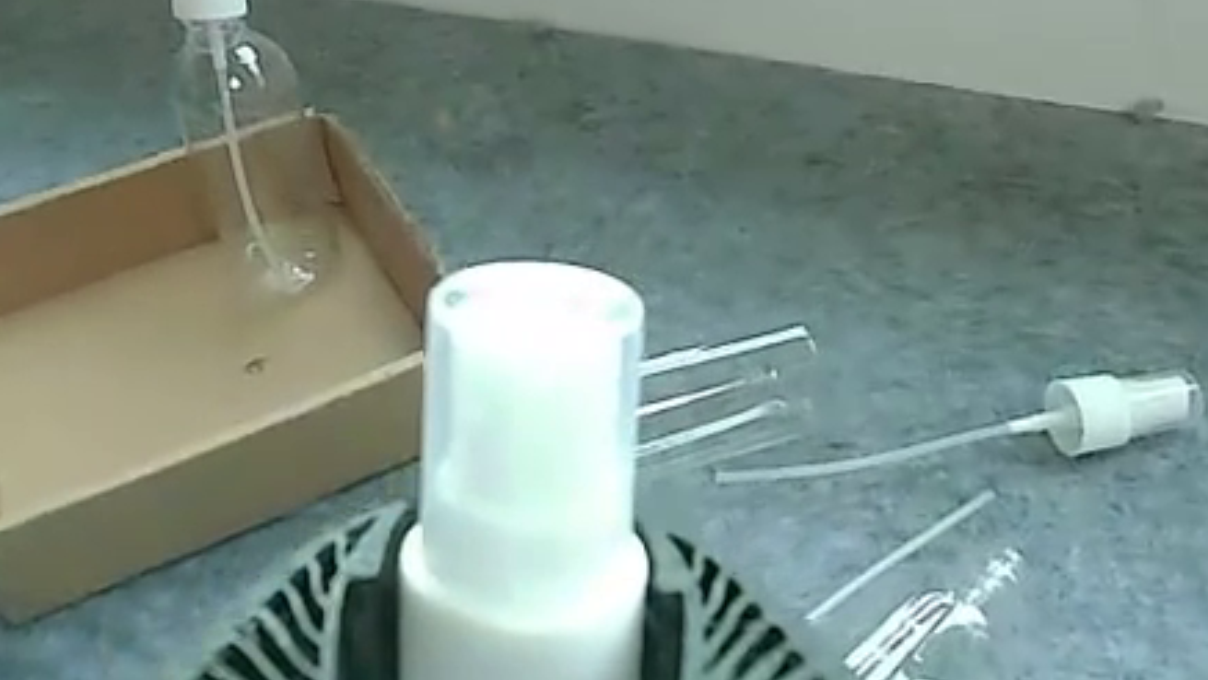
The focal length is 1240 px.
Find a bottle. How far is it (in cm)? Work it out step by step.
Pixel: (263, 164)
Opposite edges: (179, 109), (292, 66)
Apparent span = √((292 − 179)² + (109 − 66)²) = 121 px
True span ≈ 3.9 cm
Distance from the camera = focal length × true span / apparent span = 1240 × 3.9 / 121 = 40.0 cm
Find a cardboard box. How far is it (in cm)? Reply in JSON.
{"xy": [123, 418], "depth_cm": 41.3}
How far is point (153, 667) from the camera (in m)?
0.346
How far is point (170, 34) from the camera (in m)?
0.599
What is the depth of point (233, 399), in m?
0.416
